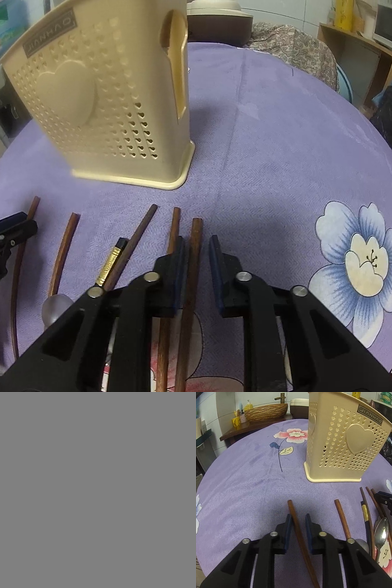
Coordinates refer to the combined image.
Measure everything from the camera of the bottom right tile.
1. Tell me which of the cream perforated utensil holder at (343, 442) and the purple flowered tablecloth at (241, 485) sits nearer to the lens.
cream perforated utensil holder
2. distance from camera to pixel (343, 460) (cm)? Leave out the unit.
12.8
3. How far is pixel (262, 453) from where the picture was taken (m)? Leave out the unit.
0.222
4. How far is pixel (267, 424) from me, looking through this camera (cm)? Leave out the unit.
51.5
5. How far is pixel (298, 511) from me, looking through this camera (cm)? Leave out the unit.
13.4
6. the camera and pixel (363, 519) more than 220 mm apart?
No
